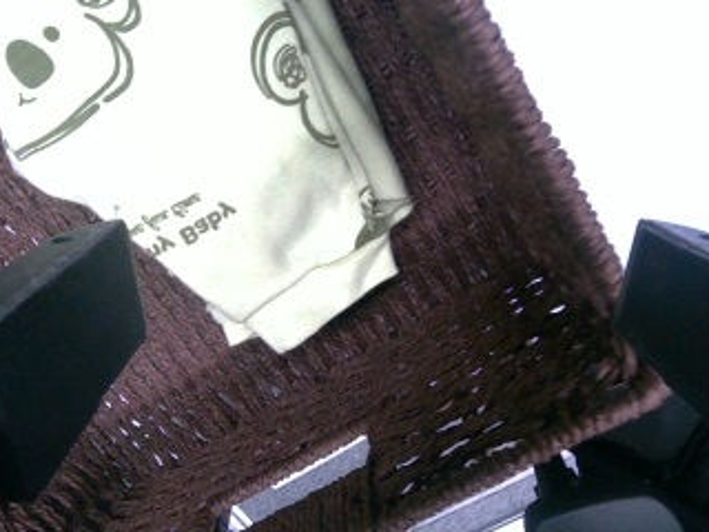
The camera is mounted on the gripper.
depth of the folded cloth @ (220, 167)	181 mm
the spot at pixel (100, 23) distance from viewpoint	167 mm
the spot at pixel (286, 27) camera distance	177 mm
distance from camera to the spot at pixel (668, 369)	78 mm
the folded cloth @ (220, 167) to the spot at pixel (100, 23) straight line	63 mm
deeper object, the spot at pixel (541, 444) vs the spot at pixel (681, 72)	the spot at pixel (681, 72)
the spot at pixel (668, 369) ↔ the spot at pixel (286, 27) distance	163 mm
